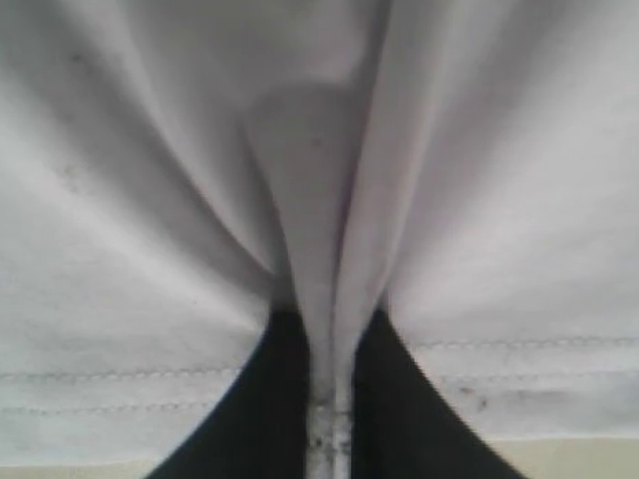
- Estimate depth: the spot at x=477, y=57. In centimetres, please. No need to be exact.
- The spot at x=477, y=57 sits about 9 cm away.
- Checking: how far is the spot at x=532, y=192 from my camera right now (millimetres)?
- The spot at x=532, y=192 sits about 101 mm away.
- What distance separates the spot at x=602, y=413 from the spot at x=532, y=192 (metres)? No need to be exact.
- The distance is about 0.04 m.
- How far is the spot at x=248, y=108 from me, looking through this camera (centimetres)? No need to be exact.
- I'd estimate 10 cm.
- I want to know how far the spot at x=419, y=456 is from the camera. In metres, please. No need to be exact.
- Its depth is about 0.08 m.
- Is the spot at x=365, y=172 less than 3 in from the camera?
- No
